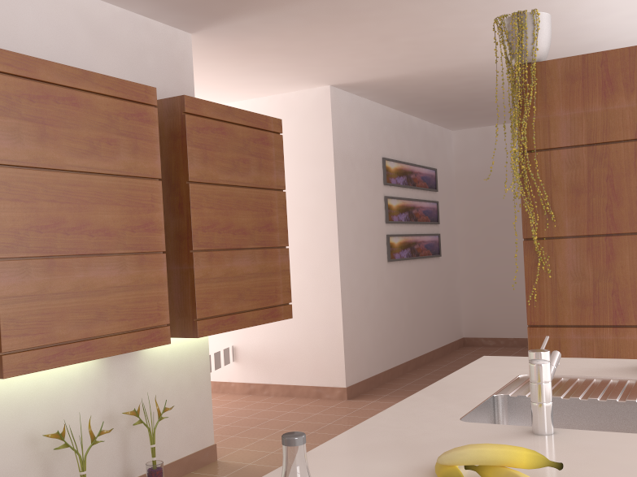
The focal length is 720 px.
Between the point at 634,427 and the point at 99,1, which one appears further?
the point at 99,1

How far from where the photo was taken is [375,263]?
6300mm

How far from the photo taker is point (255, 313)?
3998mm

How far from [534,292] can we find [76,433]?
2.21 meters

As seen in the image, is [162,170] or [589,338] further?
[162,170]

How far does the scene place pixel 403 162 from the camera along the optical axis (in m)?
6.96

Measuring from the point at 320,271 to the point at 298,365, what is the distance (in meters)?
0.81

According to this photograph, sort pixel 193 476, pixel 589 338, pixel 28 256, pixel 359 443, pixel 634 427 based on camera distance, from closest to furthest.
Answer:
1. pixel 359 443
2. pixel 634 427
3. pixel 28 256
4. pixel 589 338
5. pixel 193 476

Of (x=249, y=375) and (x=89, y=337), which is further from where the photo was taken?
(x=249, y=375)

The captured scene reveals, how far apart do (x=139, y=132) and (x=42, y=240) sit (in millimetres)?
738

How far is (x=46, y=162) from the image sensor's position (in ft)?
9.27

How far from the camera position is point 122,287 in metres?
3.13

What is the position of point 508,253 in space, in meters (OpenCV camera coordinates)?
(2.13, 0.17, 8.05)

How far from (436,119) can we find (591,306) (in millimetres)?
4661

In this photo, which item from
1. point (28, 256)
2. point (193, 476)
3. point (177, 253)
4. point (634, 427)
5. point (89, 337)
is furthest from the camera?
point (193, 476)

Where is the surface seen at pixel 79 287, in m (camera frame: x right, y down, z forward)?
(-0.96, 0.20, 2.93)

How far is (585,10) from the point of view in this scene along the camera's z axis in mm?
4168

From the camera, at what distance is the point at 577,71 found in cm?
318

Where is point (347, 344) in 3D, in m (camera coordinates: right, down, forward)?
(0.24, 0.85, 5.76)

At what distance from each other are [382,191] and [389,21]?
2475 millimetres

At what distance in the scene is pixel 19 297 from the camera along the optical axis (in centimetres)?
268

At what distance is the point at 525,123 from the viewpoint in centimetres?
327

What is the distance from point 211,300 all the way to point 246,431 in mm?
1541
